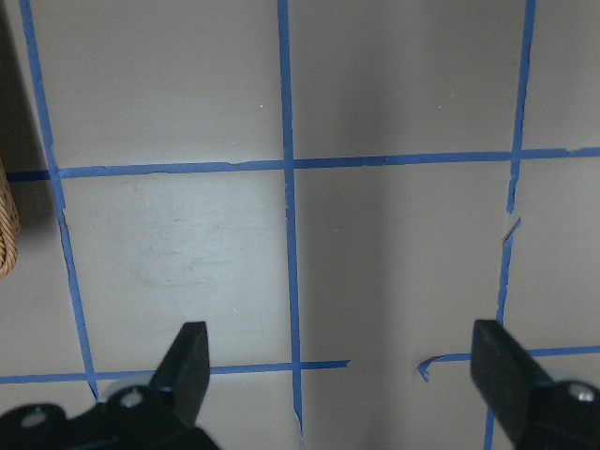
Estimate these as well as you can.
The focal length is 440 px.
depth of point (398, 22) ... 42.2 cm
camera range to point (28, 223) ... 45.6 cm
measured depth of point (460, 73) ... 43.7 cm
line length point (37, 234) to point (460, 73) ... 46.6 cm
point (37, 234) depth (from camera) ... 46.0 cm
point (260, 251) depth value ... 47.6 cm
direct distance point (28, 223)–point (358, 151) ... 35.2 cm
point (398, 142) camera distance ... 45.2 cm
